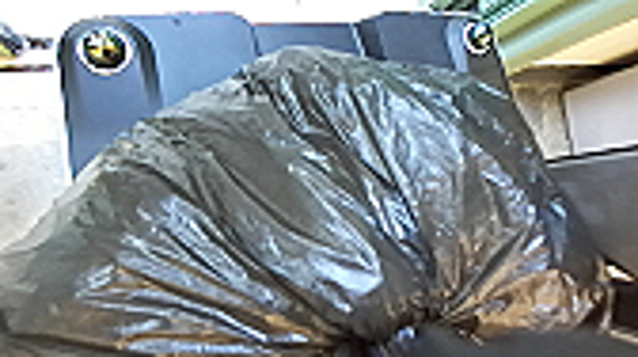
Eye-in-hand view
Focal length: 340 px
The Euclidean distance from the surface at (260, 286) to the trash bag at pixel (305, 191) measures 37 millimeters.
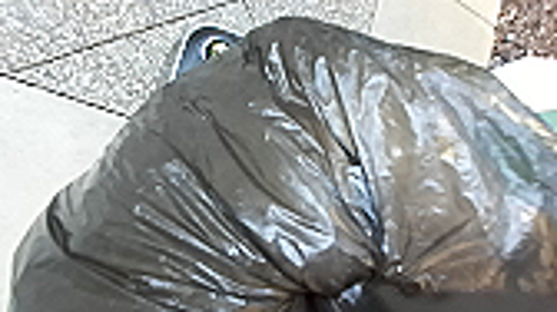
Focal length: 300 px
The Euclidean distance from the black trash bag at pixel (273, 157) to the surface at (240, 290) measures 50 millimeters.
